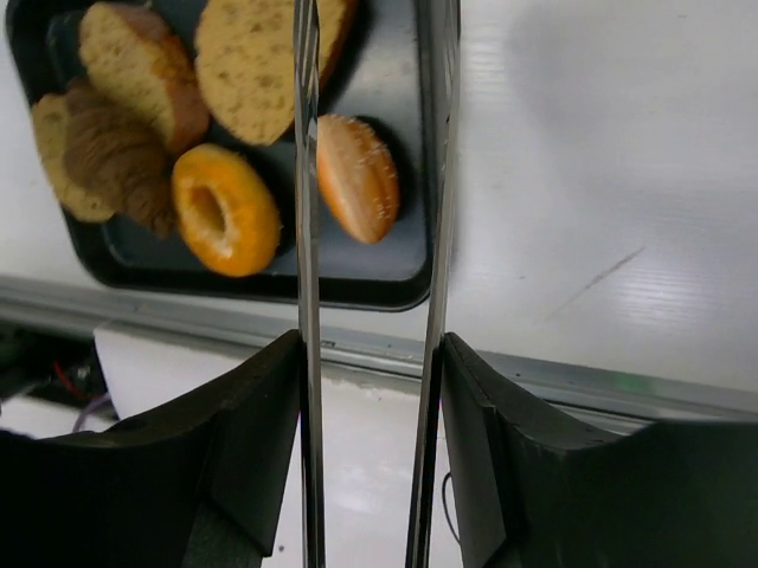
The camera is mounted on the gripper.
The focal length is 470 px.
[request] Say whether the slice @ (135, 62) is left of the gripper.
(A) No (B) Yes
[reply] B
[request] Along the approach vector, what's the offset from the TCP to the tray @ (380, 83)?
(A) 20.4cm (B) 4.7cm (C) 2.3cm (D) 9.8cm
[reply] A
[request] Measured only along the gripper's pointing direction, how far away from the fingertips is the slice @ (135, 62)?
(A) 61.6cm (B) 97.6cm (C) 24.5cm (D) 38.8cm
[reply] C
